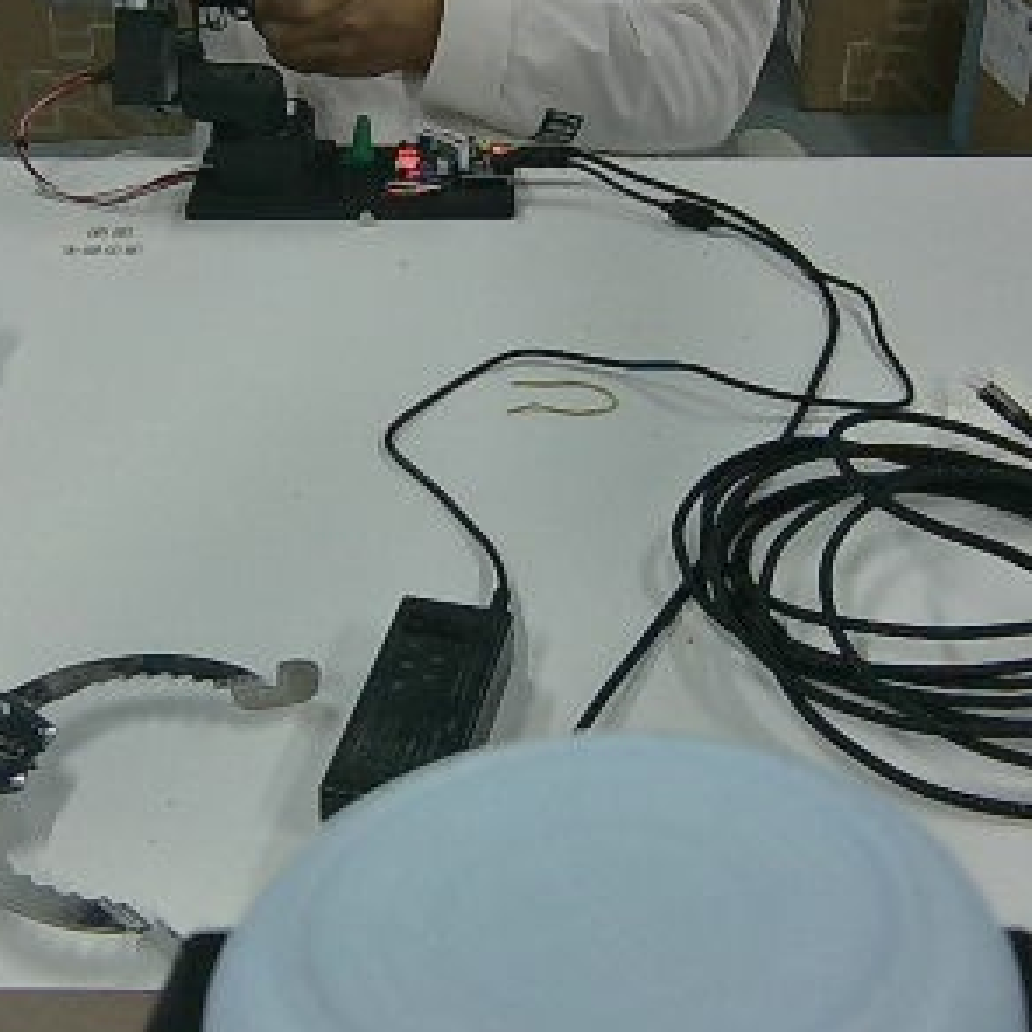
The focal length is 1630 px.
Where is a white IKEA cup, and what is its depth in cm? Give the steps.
Position in the image: (606, 995)
Edges: (211, 997), (1019, 997)
Apparent size = 1019 - 211 = 808 px
Physical size: about 5.8 cm
Distance = focal length * physical size / apparent size = 1630 * 5.8 / 808 = 11.7 cm
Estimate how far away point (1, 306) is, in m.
0.885
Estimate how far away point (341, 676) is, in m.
0.638
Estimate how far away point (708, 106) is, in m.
1.308
